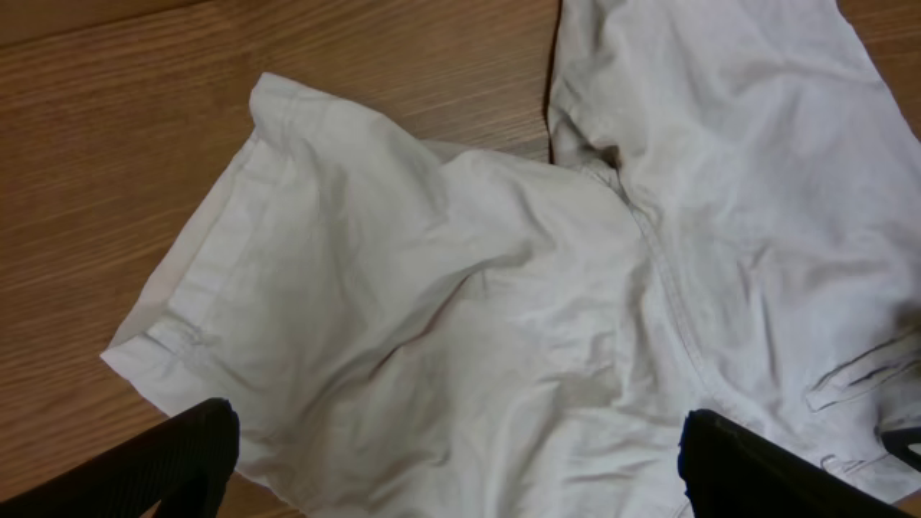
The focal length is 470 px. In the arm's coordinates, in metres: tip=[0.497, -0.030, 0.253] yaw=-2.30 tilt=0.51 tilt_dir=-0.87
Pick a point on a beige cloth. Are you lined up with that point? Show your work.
Beige cloth: pixel (462, 315)
Going straight down, the gripper lands at: (433, 323)
Error right in the picture ≈ 0.022 m
Error up in the picture ≈ 0.005 m
Picture right, in the arm's axes = (cos(yaw), sin(yaw)) = (cos(-2.30), sin(-2.30)) = (-0.666, -0.746)
Picture up, in the arm's axes = (-sin(yaw), cos(yaw)) = (0.746, -0.666)
Move = error right · picture right + error up · picture up = 0.022 · (-0.666, -0.746) + 0.005 · (0.746, -0.666) = (-0.011, -0.020) m
New position = tip + move = (0.497, -0.030) + (-0.011, -0.020) = (0.486, -0.050) m
Length of the move = √((-0.011)² + (-0.020)²) = 0.023 m
Lined up (within 0.02 m)? 0.023 ≥ 0.02, so no
